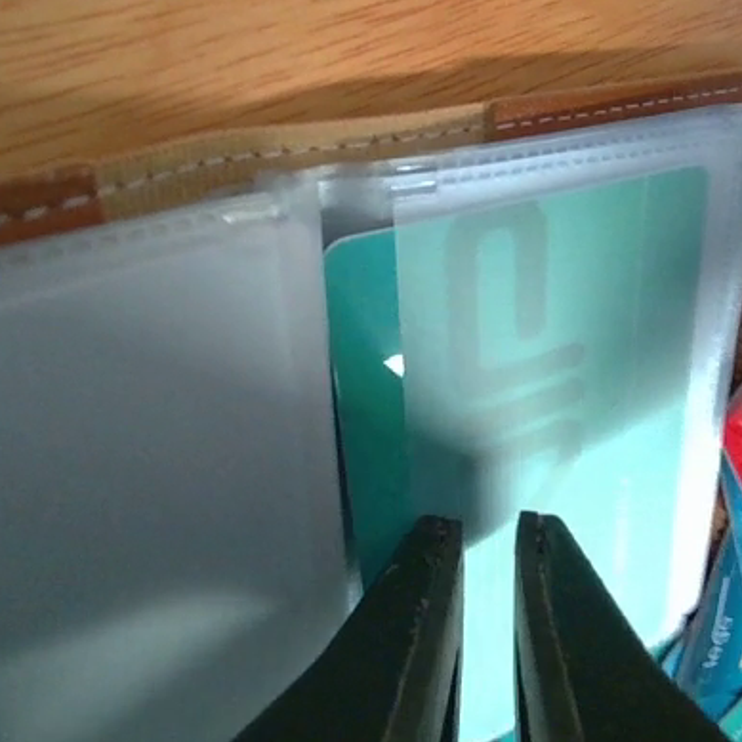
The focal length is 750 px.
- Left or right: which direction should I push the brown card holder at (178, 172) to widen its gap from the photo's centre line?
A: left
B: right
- A
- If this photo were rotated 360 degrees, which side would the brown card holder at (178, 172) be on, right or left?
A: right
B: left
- B
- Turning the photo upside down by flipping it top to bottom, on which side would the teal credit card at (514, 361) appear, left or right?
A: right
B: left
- A
